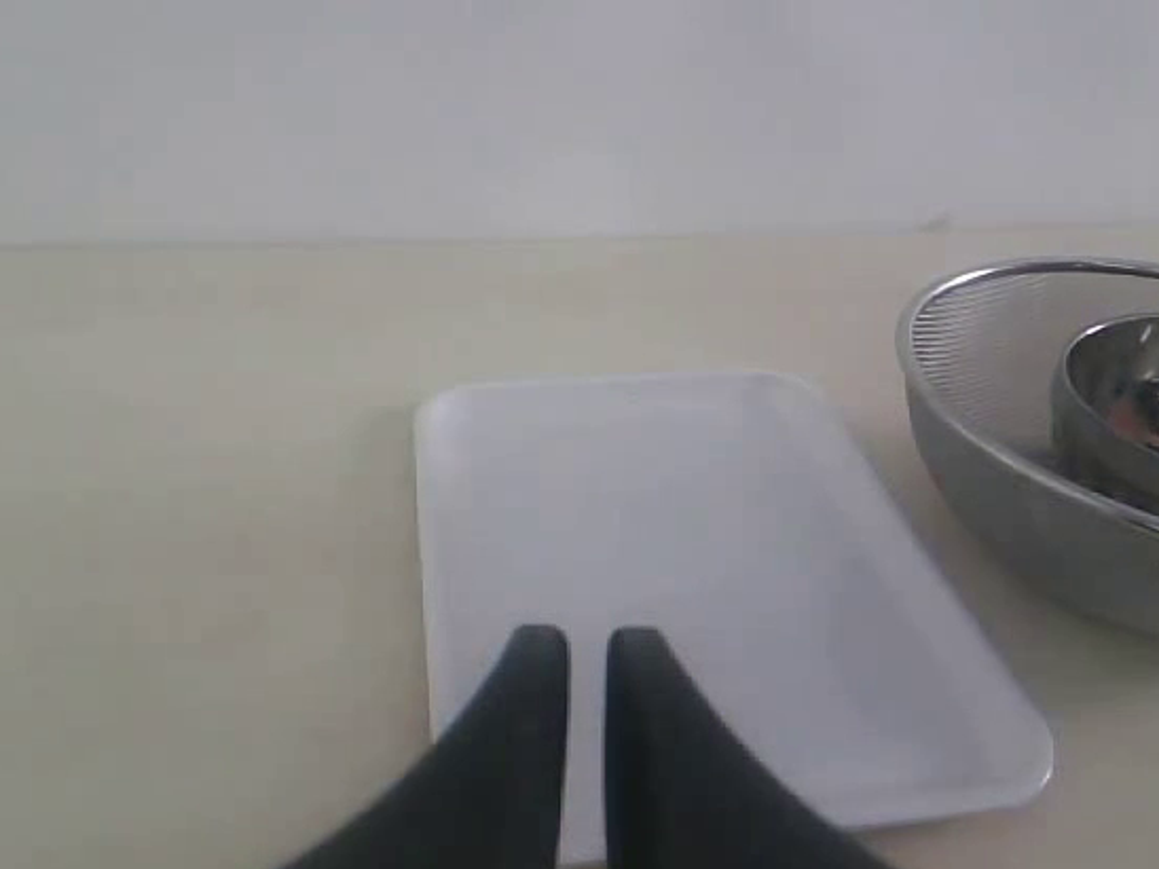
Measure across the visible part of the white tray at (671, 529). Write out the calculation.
True size: about 19.8 cm
Edges: (425, 639), (939, 573)
Apparent size = sqrt((939 - 425)^2 + (639 - 573)^2) = 518 px
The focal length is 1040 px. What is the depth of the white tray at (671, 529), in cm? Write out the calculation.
Distance from the camera = focal length * true size / apparent size = 1040 * 19.8 / 518 = 39.8 cm
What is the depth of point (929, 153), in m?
0.690
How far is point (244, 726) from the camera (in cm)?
33.5
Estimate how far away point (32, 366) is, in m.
0.517
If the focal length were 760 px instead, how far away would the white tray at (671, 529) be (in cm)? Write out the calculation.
Distance from the camera = focal length * true size / apparent size = 760 * 19.8 / 518 = 29.1 cm
